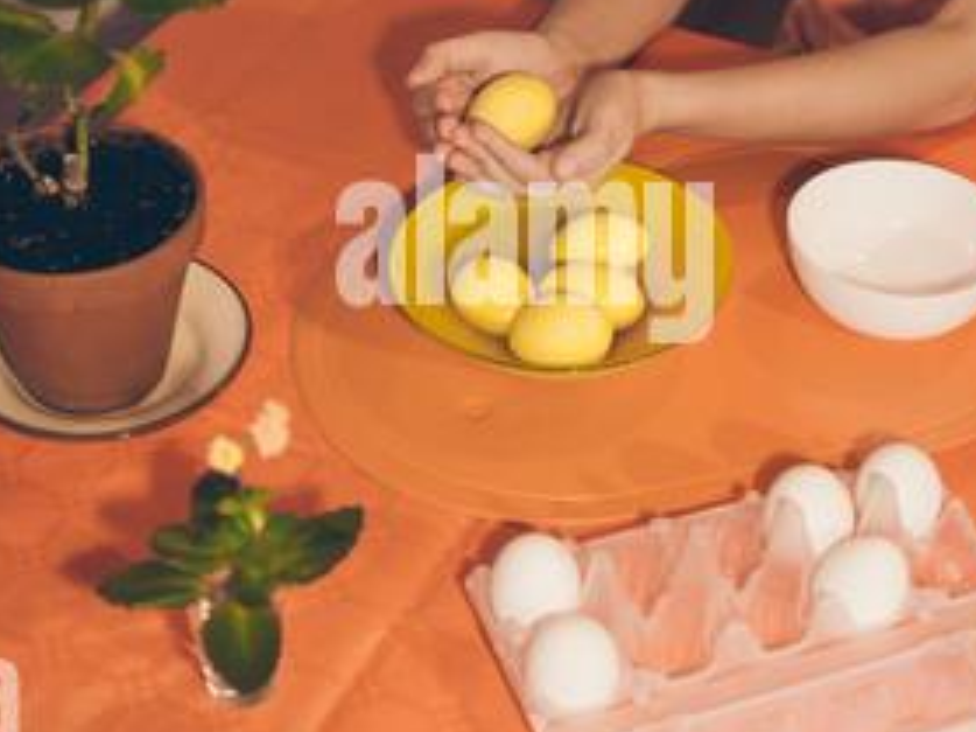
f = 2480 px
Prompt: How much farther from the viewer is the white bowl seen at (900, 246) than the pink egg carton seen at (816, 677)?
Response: 0.22 metres

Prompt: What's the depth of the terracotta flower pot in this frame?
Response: 1.20 metres

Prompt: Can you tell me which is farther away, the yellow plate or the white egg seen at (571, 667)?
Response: The yellow plate

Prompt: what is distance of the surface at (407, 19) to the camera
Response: 1.57 metres

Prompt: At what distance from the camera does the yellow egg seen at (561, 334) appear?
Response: 1.27 metres

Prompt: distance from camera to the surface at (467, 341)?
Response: 1.29 metres

